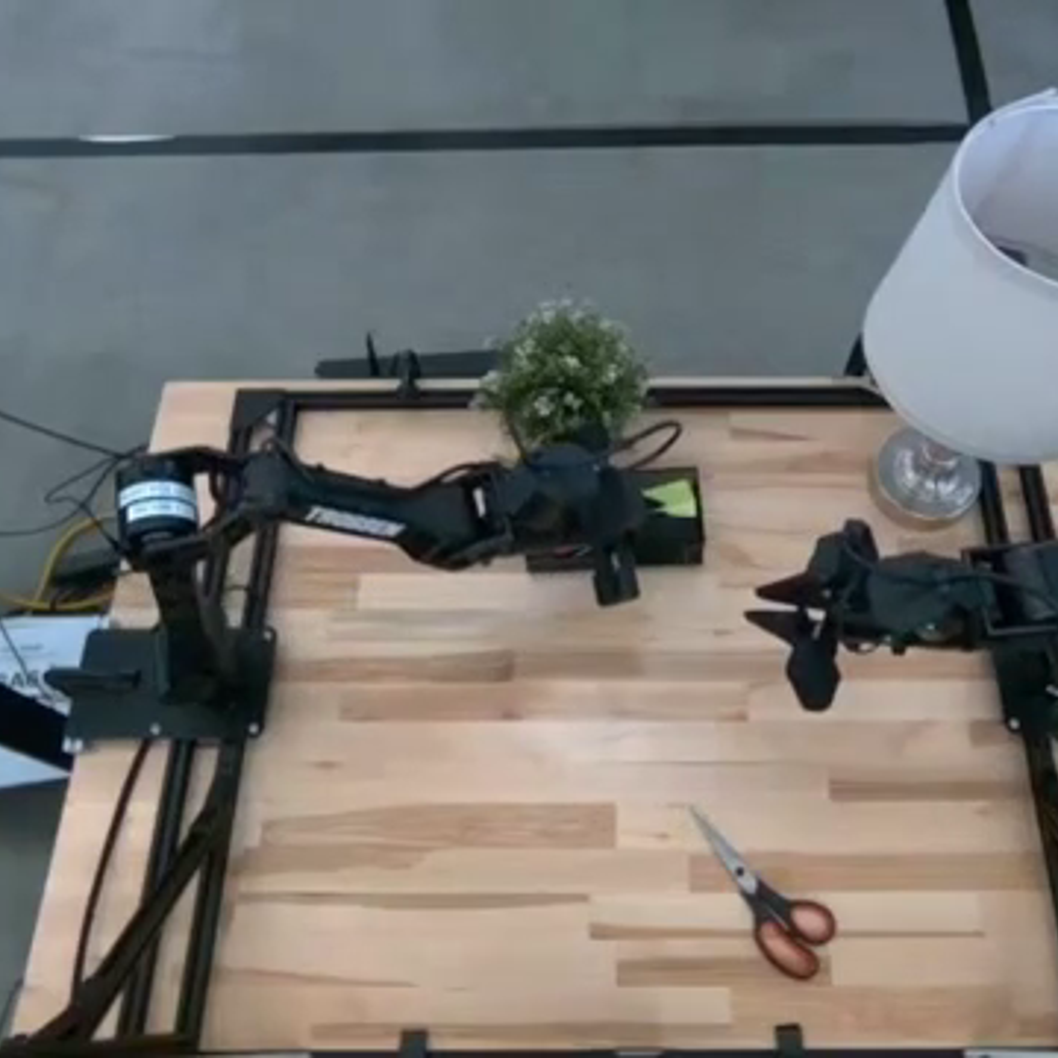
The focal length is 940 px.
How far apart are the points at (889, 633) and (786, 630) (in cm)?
9.9
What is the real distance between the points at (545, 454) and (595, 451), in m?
0.116
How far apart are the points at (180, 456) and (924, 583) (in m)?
0.579
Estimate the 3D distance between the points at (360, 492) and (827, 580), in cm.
39.4
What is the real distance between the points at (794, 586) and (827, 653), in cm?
10.0
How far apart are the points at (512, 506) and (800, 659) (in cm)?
29.0
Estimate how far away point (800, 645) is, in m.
0.792
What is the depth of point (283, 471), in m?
0.726
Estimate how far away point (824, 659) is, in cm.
78.4
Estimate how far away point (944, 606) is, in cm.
69.2
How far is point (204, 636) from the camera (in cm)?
88.2
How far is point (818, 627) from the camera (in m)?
0.826
